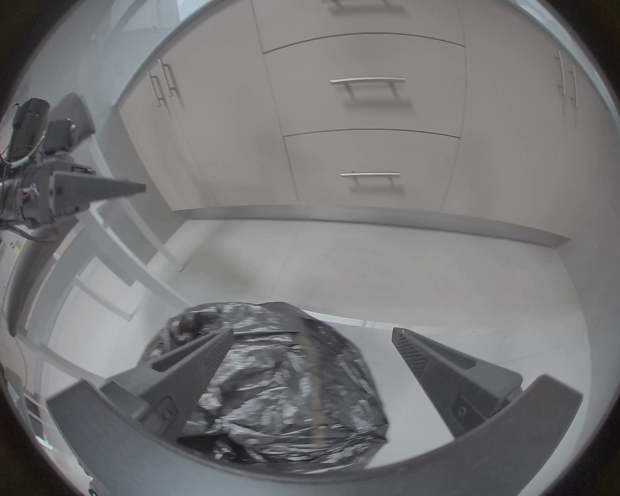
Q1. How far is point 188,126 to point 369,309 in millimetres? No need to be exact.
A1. 795 millimetres

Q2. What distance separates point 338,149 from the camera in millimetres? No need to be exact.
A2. 390 millimetres

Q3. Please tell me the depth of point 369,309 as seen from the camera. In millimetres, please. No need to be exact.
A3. 386 millimetres

